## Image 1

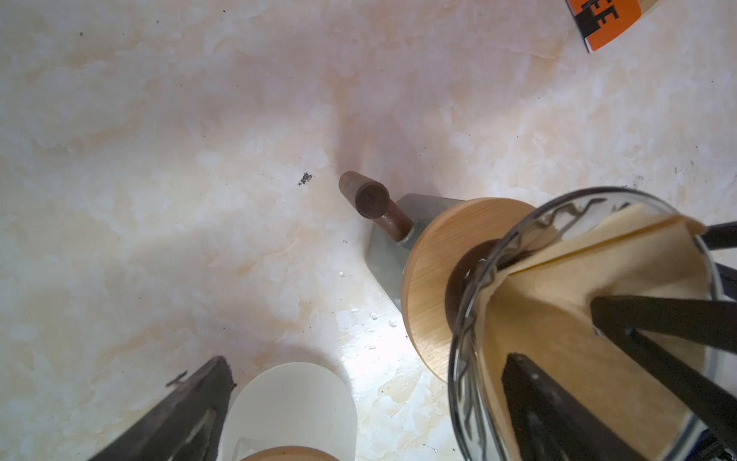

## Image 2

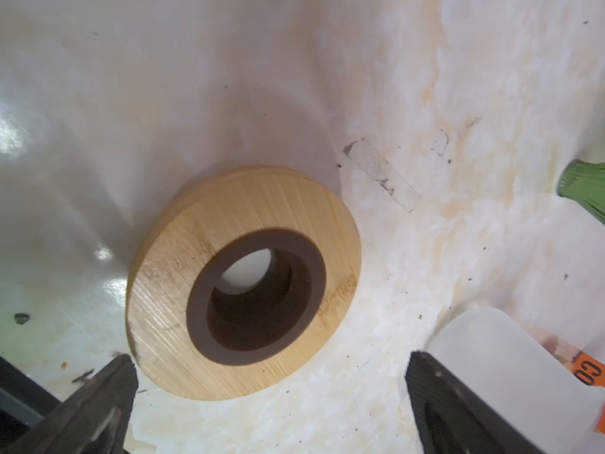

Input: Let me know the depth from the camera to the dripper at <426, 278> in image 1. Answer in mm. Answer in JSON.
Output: {"value_mm": 148}
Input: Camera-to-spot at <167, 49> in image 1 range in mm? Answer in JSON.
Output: {"value_mm": 203}
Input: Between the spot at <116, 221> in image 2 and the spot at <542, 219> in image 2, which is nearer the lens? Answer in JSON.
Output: {"value": "spot at <116, 221> in image 2"}
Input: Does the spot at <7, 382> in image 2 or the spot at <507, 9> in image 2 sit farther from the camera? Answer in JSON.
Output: {"value": "spot at <507, 9> in image 2"}
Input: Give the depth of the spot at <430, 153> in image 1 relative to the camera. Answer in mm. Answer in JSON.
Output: {"value_mm": 251}
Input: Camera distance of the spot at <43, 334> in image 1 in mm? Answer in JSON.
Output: {"value_mm": 212}
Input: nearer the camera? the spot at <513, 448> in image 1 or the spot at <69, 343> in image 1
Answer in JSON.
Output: {"value": "spot at <513, 448> in image 1"}
